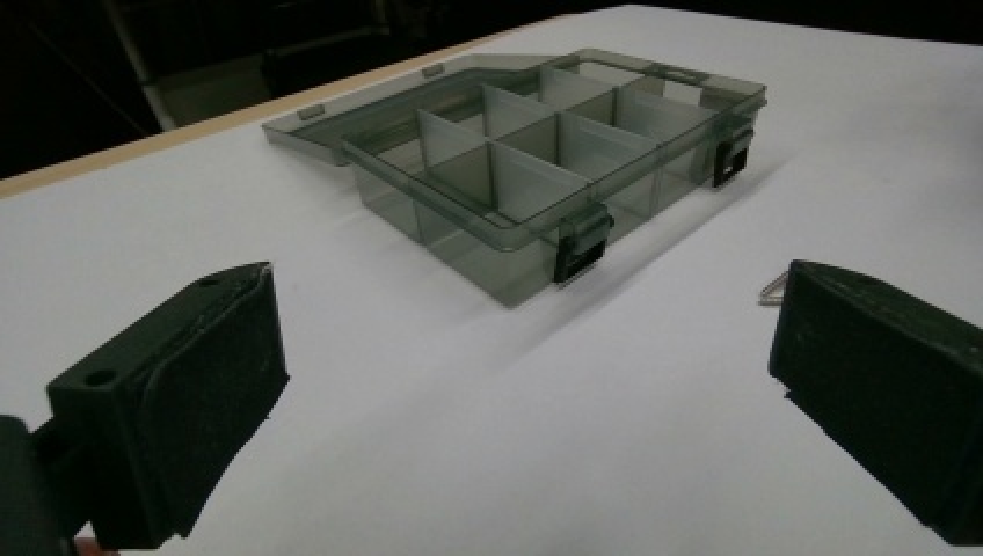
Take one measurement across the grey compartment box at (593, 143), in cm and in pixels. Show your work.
Actual size ≈ 21.9 cm
Opposite edges: (382, 216), (764, 86)
Apparent size = √((764 - 382)² + (216 - 86)²) = 404 px
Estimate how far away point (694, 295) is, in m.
0.205
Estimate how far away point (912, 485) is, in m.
0.064
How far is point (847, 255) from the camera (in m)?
0.219
